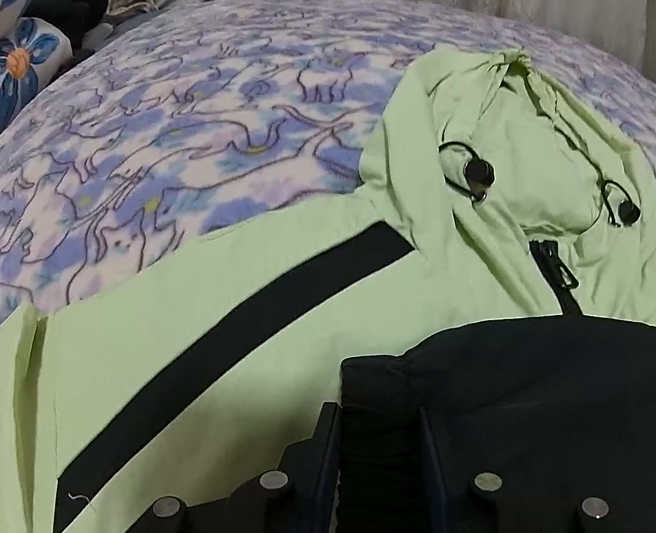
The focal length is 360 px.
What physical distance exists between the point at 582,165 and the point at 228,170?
26.4 cm

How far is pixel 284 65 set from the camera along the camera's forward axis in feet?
1.136

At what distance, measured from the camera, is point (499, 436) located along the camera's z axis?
0.354 feet

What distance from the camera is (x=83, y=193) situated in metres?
0.241

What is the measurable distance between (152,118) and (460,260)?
0.310m

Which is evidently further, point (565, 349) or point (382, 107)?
point (382, 107)

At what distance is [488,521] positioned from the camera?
54mm

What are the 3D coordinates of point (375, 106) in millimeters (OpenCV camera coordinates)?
(36, -137, 281)

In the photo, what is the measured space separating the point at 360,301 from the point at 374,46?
0.366 metres

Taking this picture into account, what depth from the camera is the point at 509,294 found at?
0.158 metres

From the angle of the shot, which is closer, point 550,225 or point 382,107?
point 550,225

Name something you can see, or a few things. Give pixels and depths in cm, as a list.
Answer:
- floral blanket [191, 123]: 28.3 cm
- light green hooded jacket [272, 349]: 13.3 cm
- black ribbed cuff [377, 413]: 11.4 cm

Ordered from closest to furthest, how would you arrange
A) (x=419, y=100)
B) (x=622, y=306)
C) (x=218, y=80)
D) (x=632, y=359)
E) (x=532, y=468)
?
(x=532, y=468) < (x=632, y=359) < (x=622, y=306) < (x=419, y=100) < (x=218, y=80)

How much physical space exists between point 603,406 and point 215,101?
0.369 m

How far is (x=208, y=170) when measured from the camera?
0.238 m

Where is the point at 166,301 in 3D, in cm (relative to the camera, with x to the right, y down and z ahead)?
(-7.8, 1.4, 16.0)

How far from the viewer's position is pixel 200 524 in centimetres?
6.0

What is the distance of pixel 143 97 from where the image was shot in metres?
0.331
